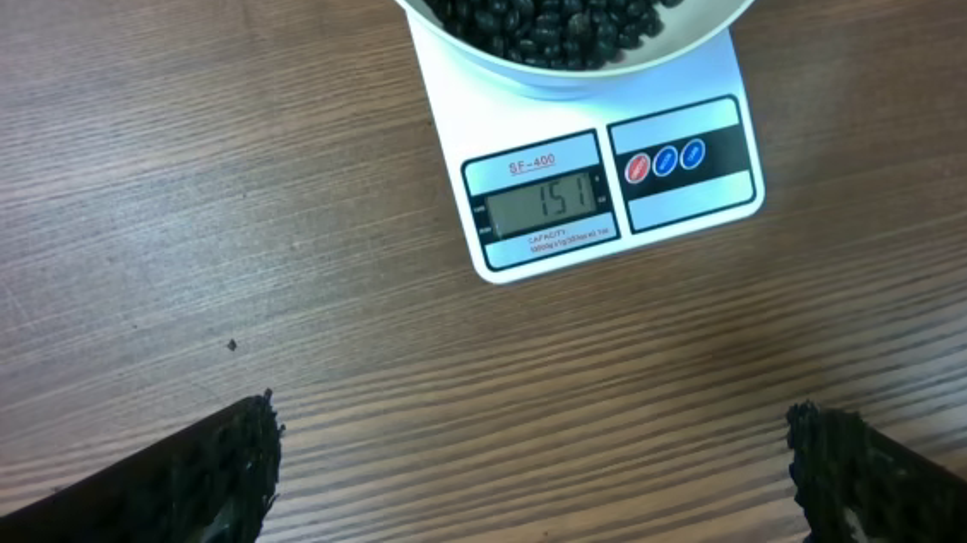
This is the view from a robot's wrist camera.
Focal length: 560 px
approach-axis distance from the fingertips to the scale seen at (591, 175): 18.6 centimeters
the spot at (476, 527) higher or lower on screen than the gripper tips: lower
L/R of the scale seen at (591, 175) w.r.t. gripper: right
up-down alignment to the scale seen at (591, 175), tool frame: down by 2.1 centimeters
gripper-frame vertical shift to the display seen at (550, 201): down by 3.2 centimeters
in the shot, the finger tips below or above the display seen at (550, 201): below
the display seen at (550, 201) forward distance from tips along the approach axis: 18.0 centimeters
